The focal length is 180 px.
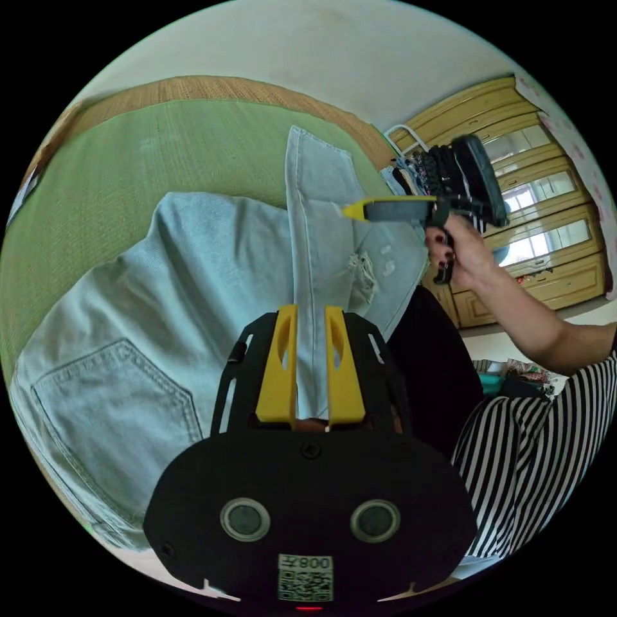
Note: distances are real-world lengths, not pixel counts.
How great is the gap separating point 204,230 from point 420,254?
767 mm

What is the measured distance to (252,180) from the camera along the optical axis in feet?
0.98

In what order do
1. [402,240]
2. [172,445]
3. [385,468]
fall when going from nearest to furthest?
[385,468] < [172,445] < [402,240]

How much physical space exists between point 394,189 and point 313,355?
87.2cm

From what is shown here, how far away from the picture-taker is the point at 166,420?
0.564ft

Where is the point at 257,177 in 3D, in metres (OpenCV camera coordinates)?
(-0.113, -0.285, 0.305)

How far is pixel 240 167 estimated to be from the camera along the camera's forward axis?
28.5 centimetres

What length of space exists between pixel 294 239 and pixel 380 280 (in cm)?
26.6

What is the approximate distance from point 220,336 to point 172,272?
11.4 cm

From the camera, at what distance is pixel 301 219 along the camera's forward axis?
1.069 feet

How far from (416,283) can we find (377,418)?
65.2cm

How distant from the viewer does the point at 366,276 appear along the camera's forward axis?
41.8cm

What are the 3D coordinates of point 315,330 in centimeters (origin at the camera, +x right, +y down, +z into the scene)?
(0.7, 2.7, 30.6)

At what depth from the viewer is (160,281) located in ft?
0.62

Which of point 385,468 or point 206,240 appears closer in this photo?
point 385,468

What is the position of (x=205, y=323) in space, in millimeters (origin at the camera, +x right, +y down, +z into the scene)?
(-146, 13, 224)

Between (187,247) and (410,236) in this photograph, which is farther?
(410,236)

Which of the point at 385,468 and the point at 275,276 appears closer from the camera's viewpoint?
the point at 385,468

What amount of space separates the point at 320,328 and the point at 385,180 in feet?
2.74

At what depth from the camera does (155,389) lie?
17.5cm

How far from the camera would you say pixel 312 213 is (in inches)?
13.71

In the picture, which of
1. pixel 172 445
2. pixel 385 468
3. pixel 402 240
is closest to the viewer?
pixel 385 468

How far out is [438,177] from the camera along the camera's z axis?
0.56m
